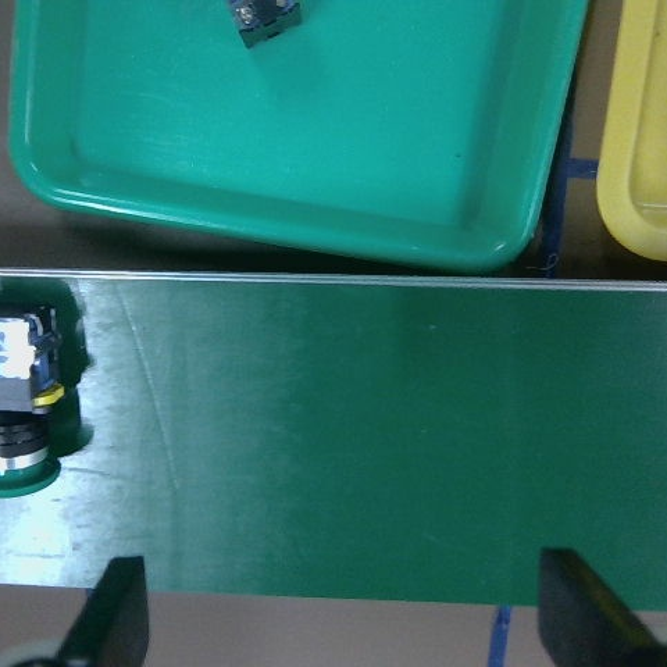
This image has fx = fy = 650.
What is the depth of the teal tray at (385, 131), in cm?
30.1
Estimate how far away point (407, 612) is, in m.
0.377
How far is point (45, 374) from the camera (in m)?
0.271
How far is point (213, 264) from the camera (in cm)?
33.9
